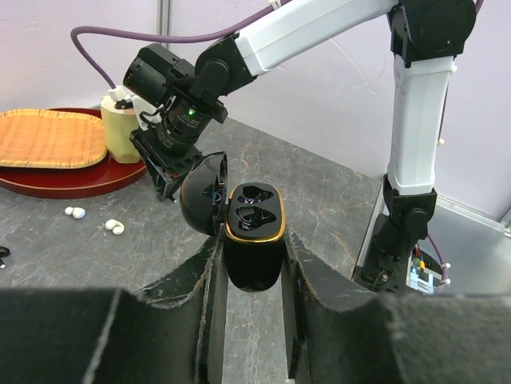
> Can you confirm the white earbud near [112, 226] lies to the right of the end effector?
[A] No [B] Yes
A
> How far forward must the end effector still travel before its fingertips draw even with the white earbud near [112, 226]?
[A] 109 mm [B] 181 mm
B
